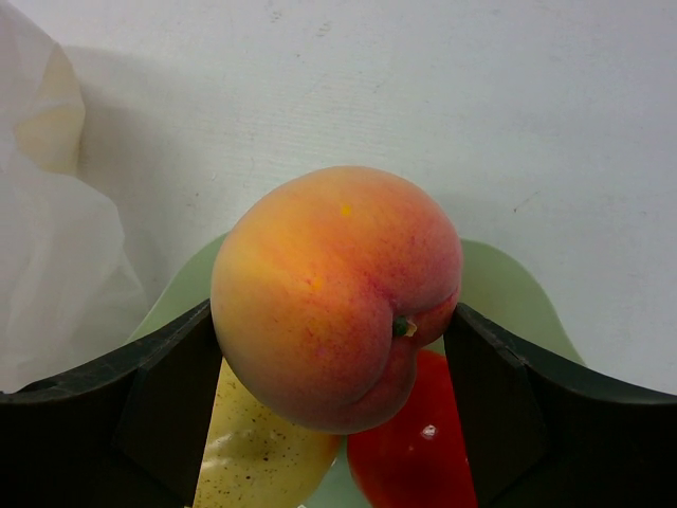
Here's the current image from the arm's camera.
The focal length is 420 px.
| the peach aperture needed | 6 centimeters |
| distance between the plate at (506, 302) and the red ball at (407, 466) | 8 centimeters |
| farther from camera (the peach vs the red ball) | the red ball |
